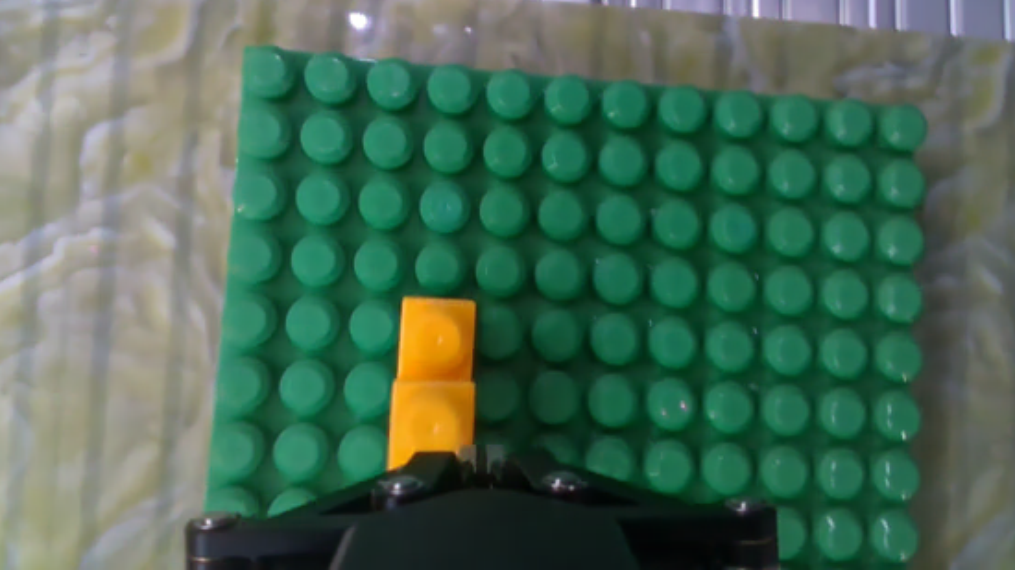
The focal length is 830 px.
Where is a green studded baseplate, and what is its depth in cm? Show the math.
Pixel: (670, 229)
Edges: (228, 280), (912, 341)
Size in the image = sqrt((912 - 228)^2 + (341 - 280)^2) = 687 px
Real size ≈ 37.3 cm
Distance = focal length * real size / size in the image = 830 * 37.3 / 687 = 45.1 cm
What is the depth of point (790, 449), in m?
0.451
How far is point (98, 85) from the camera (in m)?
0.480
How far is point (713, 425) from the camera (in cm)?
44.6
